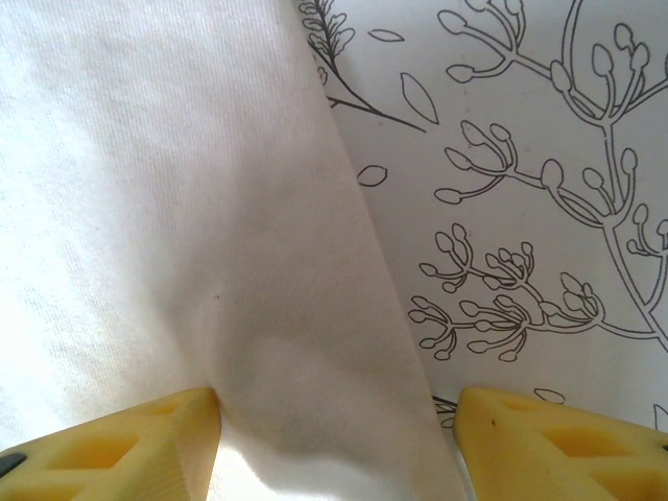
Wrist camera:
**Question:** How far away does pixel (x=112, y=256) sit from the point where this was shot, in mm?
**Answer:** 93

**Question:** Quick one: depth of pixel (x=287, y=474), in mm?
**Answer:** 98

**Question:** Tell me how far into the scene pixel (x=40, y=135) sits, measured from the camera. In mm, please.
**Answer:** 89

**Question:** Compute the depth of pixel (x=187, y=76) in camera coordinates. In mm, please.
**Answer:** 82

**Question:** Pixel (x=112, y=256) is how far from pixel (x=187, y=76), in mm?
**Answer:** 44

